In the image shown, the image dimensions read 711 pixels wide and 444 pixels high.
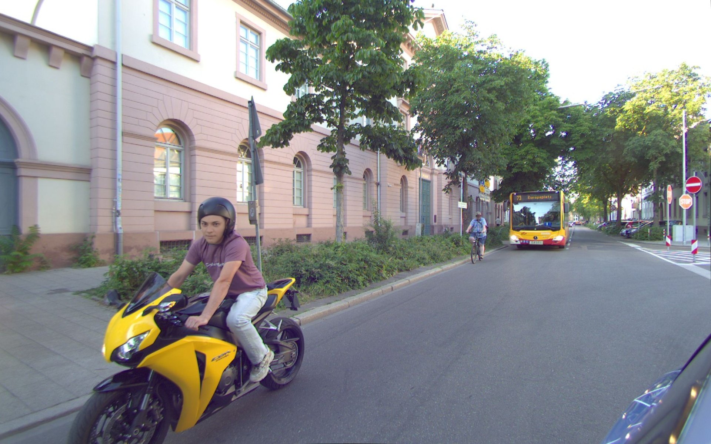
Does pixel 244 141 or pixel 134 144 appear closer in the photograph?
pixel 134 144

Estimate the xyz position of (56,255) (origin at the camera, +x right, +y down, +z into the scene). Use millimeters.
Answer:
(-7208, 881, 9008)

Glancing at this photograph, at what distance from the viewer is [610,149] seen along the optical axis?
96.1ft

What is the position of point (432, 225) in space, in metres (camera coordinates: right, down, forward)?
(6.96, 0.67, 31.25)

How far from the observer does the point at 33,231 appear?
8.64 metres

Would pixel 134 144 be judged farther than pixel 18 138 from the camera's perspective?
Yes

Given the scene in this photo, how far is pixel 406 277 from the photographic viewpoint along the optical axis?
367 inches

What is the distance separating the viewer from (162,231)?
10.8 m

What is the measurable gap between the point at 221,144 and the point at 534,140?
1166 inches

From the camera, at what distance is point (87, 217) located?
379 inches

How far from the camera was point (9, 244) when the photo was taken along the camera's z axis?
830 centimetres

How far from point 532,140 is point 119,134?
108 feet

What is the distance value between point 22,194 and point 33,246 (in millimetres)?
1189

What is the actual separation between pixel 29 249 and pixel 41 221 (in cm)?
68

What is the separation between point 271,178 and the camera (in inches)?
584

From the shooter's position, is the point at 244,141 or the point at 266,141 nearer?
the point at 266,141

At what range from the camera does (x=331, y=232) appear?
59.8 feet

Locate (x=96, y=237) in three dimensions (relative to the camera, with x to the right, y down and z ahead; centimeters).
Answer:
(-645, 48, 933)

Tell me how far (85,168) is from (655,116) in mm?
32903

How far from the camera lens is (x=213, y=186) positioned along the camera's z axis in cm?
1247

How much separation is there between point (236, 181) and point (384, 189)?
10.8 m

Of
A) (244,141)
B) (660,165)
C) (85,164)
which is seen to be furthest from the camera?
(660,165)

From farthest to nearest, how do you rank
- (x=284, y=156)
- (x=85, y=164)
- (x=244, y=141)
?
(x=284, y=156)
(x=244, y=141)
(x=85, y=164)
